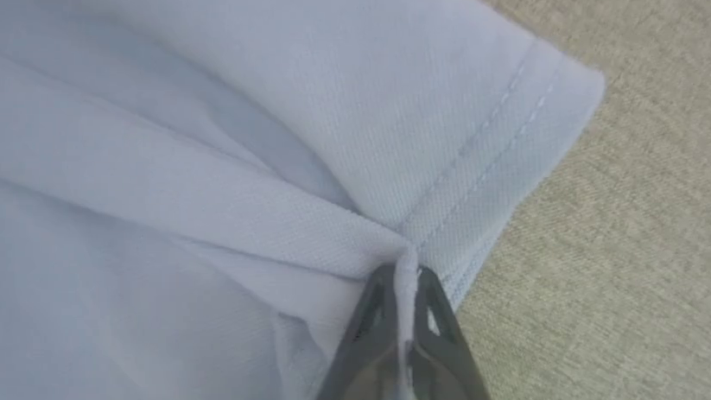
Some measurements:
How much distance separates the camera from the point at [360, 160]? Round it.
10 centimeters
How much distance separates the camera from the point at [174, 163]? Round it.
10 centimeters
How much distance separates the camera from the point at [393, 28]? Round it.
10 centimeters
How much distance separates the camera from the point at [552, 318]? Round it.
10 centimeters
How much distance separates the camera from the point at [85, 129]? Round it.
10 centimeters
